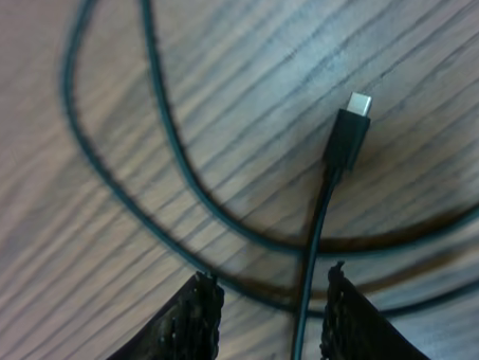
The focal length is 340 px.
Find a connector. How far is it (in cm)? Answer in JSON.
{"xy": [351, 123], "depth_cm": 12.4}
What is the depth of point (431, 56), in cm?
12.3
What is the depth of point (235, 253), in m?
0.15
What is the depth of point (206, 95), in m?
0.14
